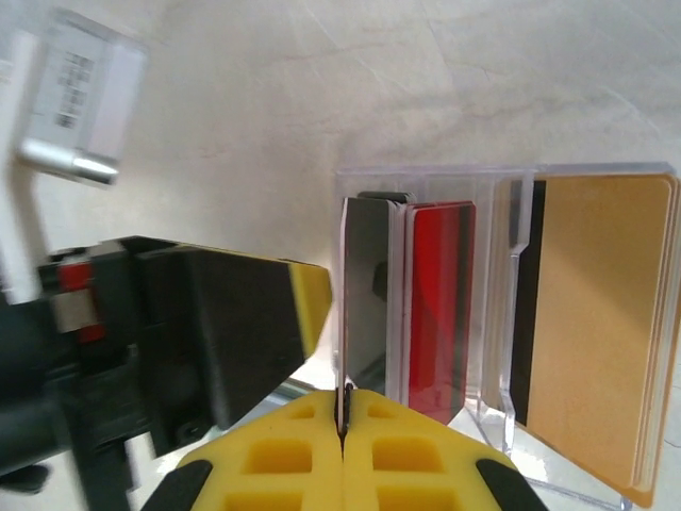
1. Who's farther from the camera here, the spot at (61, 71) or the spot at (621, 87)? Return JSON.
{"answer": "spot at (621, 87)"}
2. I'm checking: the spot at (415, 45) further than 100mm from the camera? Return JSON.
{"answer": true}
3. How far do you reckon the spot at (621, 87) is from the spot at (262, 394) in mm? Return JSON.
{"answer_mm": 176}
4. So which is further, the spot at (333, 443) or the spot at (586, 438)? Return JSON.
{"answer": "spot at (586, 438)"}
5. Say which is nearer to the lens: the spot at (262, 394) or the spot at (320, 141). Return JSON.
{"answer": "spot at (262, 394)"}
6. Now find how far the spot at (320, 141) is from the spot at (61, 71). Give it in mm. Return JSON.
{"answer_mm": 115}
